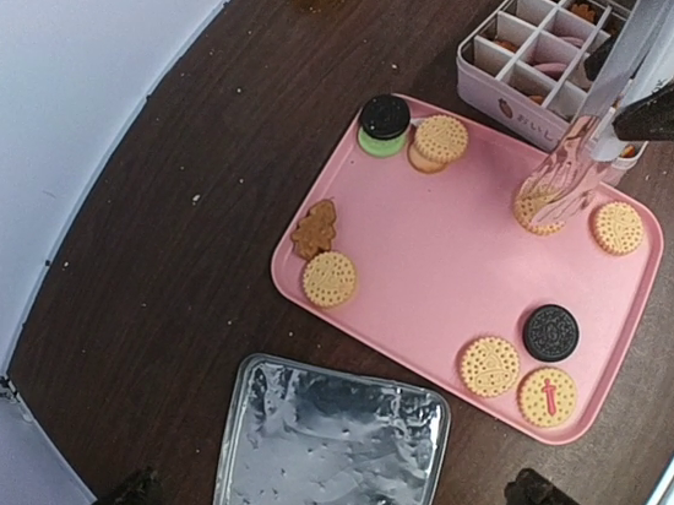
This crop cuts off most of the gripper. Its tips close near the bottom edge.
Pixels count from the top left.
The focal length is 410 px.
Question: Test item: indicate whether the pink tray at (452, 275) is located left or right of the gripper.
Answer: right

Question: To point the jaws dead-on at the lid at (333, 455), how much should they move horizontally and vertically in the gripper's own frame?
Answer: 2 mm to the left, 180 mm down

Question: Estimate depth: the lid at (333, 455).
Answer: 329 mm

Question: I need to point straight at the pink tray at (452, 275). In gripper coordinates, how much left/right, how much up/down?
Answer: 96 mm to the right, 43 mm down

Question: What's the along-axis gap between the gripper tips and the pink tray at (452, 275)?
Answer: 243 mm

